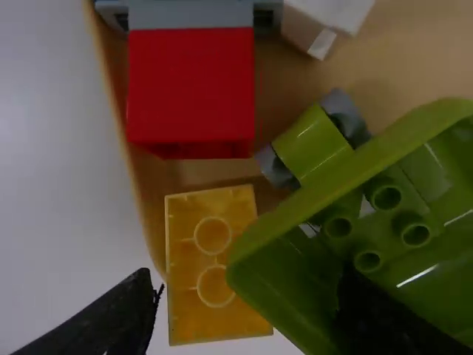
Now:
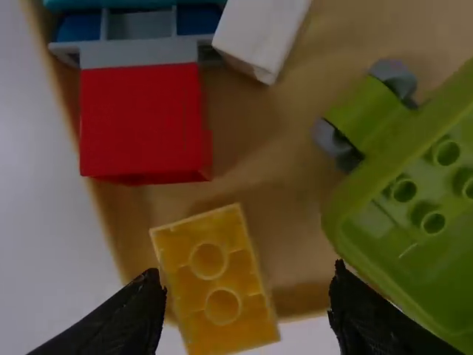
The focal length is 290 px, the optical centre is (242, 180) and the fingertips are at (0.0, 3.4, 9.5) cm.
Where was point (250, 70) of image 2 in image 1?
[309, 38]
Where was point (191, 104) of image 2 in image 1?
[244, 71]
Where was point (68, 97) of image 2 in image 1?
[111, 66]
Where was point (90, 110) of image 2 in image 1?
[138, 73]
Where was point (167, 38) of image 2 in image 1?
out of view
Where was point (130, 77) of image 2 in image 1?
[181, 39]
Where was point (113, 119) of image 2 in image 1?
[161, 83]
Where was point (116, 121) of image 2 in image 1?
[164, 86]
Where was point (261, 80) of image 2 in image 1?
[311, 54]
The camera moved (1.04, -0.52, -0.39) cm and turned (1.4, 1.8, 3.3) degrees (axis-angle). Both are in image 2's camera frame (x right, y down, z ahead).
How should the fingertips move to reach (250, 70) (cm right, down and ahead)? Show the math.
In image 1: (309, 38)
Lens distortion: small
With the camera's turn undone = (309, 38) rotated by (-1.4, -1.8, -3.3) degrees = (291, 44)
Disparity in x = 291 - 250 = 41 px
Pixels from centre = 291 - 242 = 49 px
Depth = (focal length × move right - pixels from centre × move ahead) / disparity = (290 × 1.04 - 49 × (-0.39)) / 41 = (301.6 - (-19.11)) / 41 = 320.71 / 41 = 7.8 cm
Right of the camera = (x - centre x) × depth / focal length = (250 - 242) × 7.8 / 290 = 0.2 cm
Down from the camera = (y - centre y) × depth / focal length = (70 - 180) × 7.8 / 290 = -3.0 cm
Offset = (right, down, depth) - fingertips = (0.2, -3.0, 7.8) - (0.0, 3.4, 9.5) = (0.2, -6.4, -1.7) cm
Between the fingers? no
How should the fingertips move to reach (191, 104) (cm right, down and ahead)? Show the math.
In image 1: (244, 71)
Lens distortion: small
With the camera's turn undone = (244, 71) rotated by (-1.4, -1.8, -3.3) degrees = (229, 79)
Disparity in x = 229 - 191 = 38 px
Pixels from centre = 229 - 242 = -13 px
Depth = (focal length × move right - pixels from centre × move ahead) / disparity = (290 × 1.04 - (-13) × (-0.39)) / 38 = (301.6 - 5.07) / 38 = 296.53 / 38 = 7.8 cm
Right of the camera = (x - centre x) × depth / focal length = (191 - 242) × 7.8 / 290 = -1.4 cm
Down from the camera = (y - centre y) × depth / focal length = (104 - 180) × 7.8 / 290 = -2.0 cm
Offset = (right, down, depth) - fingertips = (-1.4, -2.0, 7.8) - (0.0, 3.4, 9.5) = (-1.4, -5.4, -1.7) cm
Between the fingers? no
